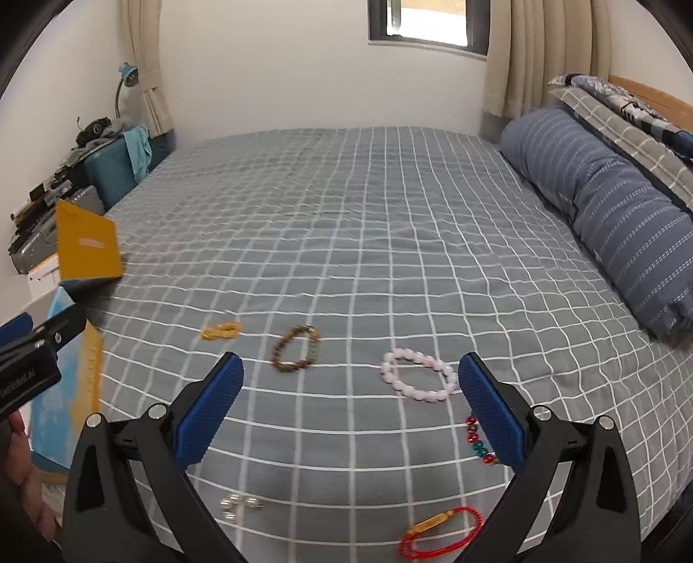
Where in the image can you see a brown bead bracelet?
[297,348]

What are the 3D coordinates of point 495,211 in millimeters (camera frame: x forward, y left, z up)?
(567, -341, 170)

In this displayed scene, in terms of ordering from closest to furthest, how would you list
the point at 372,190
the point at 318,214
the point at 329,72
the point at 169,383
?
the point at 169,383 → the point at 318,214 → the point at 372,190 → the point at 329,72

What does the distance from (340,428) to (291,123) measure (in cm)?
112.4

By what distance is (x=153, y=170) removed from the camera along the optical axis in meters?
0.859

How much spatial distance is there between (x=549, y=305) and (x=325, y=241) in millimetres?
389

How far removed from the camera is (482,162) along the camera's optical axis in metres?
0.778

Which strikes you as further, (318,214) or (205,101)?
(205,101)

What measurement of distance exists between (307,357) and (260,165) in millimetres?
741

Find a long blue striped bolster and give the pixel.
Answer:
(607, 208)

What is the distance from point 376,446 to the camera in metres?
0.210

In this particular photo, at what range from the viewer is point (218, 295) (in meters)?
0.355

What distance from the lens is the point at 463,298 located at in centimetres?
34.7

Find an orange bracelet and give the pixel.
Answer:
(221, 331)

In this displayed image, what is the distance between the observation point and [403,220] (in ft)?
1.714

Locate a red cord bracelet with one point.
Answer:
(441,535)

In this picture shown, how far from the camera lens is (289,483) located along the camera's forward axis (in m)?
0.180

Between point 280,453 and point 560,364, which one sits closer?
point 280,453

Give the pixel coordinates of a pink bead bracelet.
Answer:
(418, 374)

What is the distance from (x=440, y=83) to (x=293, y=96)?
60.0 cm

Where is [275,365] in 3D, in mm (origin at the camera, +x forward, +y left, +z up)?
(266, 84, -88)

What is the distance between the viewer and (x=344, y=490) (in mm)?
179
